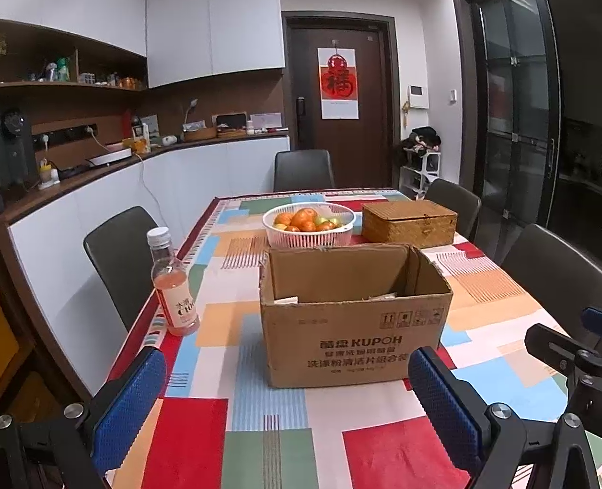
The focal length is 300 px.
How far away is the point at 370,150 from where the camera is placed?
2.603 m

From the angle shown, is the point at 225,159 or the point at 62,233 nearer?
the point at 62,233

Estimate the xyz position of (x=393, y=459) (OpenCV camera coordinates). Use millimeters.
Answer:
(114, 249, 267)

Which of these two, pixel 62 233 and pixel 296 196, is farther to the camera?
pixel 296 196

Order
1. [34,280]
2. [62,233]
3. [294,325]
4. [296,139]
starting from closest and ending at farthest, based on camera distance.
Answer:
[294,325], [34,280], [62,233], [296,139]

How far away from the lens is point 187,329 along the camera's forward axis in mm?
487

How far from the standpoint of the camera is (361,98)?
239.7cm

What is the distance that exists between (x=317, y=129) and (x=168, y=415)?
252.0 cm

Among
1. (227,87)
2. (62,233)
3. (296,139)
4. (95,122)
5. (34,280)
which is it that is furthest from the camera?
(296,139)

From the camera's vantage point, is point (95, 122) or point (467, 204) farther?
point (95, 122)

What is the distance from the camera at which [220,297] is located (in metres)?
0.601

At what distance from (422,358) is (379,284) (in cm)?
38.2

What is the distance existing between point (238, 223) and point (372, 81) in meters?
2.118

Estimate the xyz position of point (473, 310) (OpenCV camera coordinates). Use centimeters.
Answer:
(35.0, 12.6, 51.2)

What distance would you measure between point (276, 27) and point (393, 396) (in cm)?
223.2

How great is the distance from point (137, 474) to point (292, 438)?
20.6 cm

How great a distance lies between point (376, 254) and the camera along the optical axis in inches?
17.79

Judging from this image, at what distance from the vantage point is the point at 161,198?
5.878 feet

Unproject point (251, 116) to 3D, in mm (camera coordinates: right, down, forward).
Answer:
(-381, -1028, 2186)

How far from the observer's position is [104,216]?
1121 mm

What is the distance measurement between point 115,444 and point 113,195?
1.455 metres

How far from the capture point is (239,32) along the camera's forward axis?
5.497 ft

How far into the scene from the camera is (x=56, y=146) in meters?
1.156
